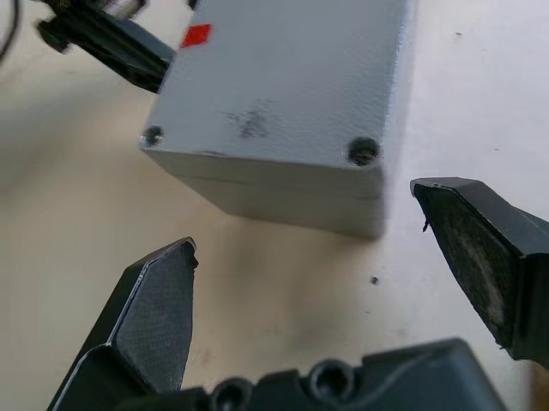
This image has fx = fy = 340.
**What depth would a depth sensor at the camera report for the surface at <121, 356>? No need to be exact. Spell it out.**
Sixty-four millimetres.

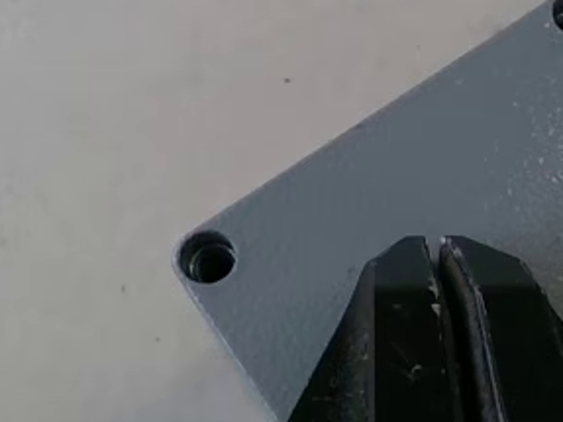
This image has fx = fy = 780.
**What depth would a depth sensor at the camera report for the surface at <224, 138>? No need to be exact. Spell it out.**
One hundred seventy-seven millimetres.

